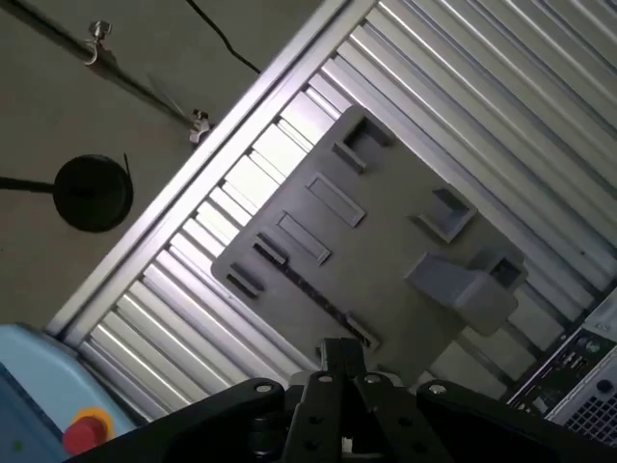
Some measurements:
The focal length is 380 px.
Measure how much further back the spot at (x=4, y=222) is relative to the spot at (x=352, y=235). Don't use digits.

eighty-one centimetres

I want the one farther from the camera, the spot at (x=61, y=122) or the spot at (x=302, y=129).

the spot at (x=61, y=122)

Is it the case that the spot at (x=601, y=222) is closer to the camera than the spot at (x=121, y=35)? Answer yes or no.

yes

